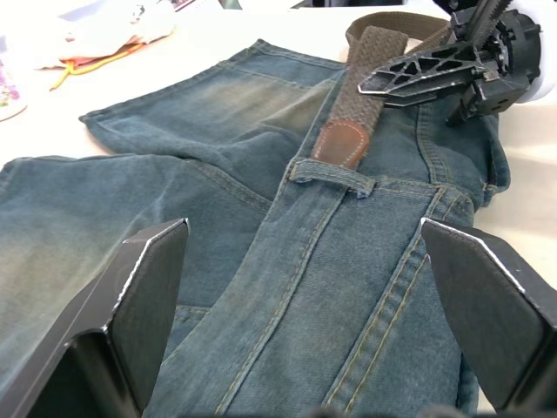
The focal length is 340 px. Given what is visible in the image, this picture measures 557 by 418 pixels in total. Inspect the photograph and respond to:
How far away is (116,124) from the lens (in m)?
0.361

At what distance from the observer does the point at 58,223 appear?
257 millimetres

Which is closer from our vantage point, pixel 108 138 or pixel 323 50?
pixel 108 138

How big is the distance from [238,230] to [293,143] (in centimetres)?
10.0

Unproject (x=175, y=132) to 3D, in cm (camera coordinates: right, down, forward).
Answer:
(-10.2, -7.4, 33.7)

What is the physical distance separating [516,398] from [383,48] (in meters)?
0.275

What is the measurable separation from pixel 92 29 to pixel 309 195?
52.1 cm

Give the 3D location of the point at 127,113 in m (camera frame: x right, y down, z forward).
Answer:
(-0.168, -0.105, 0.376)

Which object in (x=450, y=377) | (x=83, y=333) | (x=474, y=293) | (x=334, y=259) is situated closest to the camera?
(x=83, y=333)

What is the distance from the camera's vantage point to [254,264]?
19.8 cm

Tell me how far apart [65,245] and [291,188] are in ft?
0.538

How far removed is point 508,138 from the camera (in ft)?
0.870

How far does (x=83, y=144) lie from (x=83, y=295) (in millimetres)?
342

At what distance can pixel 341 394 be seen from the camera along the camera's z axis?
0.146 m

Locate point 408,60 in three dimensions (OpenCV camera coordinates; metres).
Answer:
(0.092, -0.105, 0.242)

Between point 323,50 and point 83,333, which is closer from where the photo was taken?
point 83,333

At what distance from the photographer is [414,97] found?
0.246 metres

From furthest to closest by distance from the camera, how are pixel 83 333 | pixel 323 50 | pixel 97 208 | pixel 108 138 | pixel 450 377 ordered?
1. pixel 323 50
2. pixel 108 138
3. pixel 97 208
4. pixel 450 377
5. pixel 83 333

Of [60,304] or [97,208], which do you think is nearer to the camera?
[60,304]

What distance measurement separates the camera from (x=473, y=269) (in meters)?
0.076

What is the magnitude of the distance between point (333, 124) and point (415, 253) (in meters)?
0.112

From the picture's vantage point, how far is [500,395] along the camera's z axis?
0.067m

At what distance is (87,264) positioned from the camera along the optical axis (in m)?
0.224
